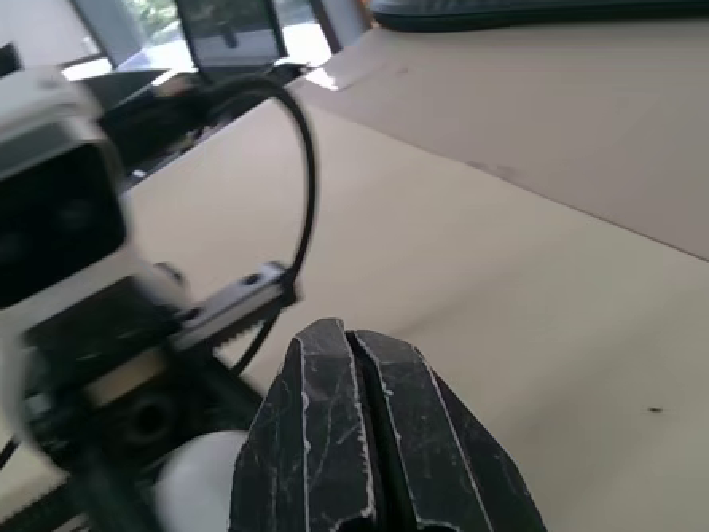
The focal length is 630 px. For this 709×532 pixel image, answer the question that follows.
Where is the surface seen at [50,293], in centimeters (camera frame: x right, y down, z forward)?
(-7.1, 0.7, 13.9)

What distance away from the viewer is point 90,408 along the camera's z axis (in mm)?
149

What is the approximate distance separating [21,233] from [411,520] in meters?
0.11

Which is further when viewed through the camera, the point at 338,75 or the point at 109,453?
the point at 338,75

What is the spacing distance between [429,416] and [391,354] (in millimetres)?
13

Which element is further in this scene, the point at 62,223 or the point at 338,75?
the point at 338,75

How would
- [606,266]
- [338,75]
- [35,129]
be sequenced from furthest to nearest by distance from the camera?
[338,75], [606,266], [35,129]

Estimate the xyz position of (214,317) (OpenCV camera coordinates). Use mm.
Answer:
(-37, 14, 162)

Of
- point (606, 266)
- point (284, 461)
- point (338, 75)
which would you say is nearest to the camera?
point (284, 461)

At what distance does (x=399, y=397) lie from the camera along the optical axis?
7.3 centimetres

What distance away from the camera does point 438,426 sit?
0.07 meters

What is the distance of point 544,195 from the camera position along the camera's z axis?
362 mm

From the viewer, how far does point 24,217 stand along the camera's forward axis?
0.13m

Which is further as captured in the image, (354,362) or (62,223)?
(62,223)

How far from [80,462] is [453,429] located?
11.2 centimetres

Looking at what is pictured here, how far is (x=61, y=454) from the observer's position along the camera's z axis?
14.5 centimetres

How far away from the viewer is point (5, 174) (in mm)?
123

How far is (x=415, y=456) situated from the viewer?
0.07m

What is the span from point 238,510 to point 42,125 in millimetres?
102

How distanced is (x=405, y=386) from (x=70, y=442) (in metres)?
0.11

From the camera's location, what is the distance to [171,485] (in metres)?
0.14

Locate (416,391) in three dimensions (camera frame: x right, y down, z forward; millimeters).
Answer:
(7, 15, 74)

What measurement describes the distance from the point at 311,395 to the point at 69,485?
10.4cm
